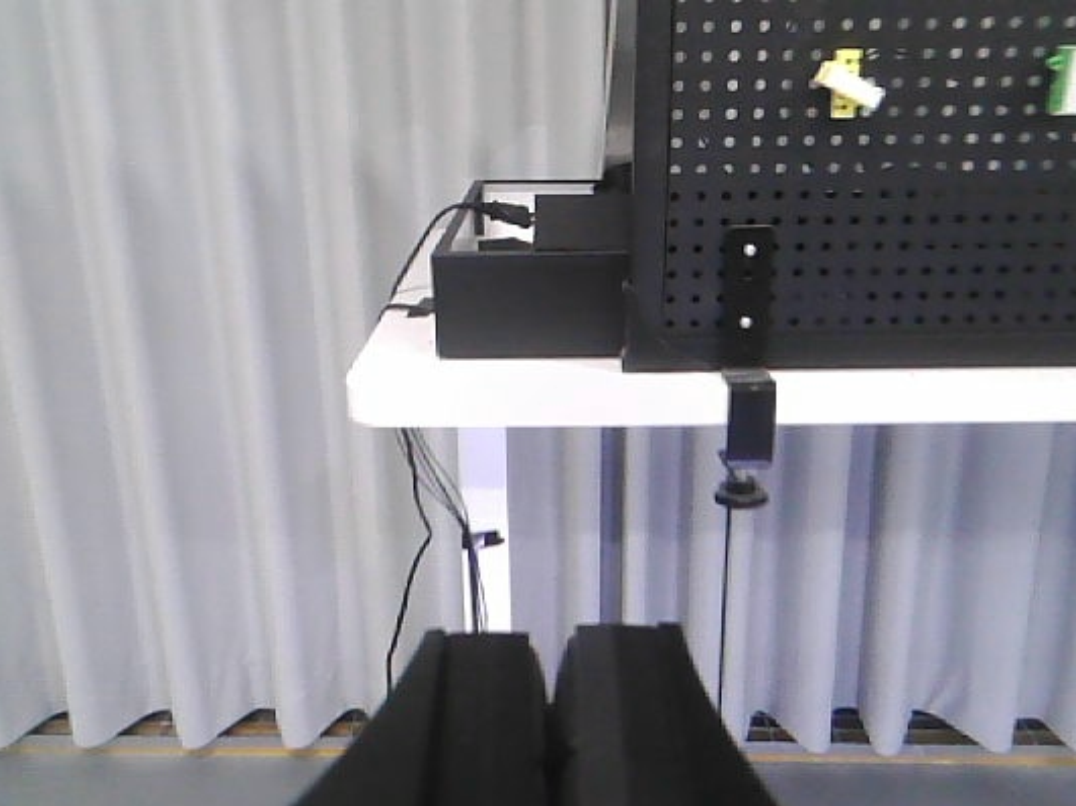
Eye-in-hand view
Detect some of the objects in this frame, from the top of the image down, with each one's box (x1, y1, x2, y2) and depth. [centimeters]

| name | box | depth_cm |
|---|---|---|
| yellow plastic object | [829, 49, 863, 119] | 58.9 |
| black box | [432, 182, 630, 358] | 67.2 |
| black clamp mount | [715, 225, 776, 510] | 62.5 |

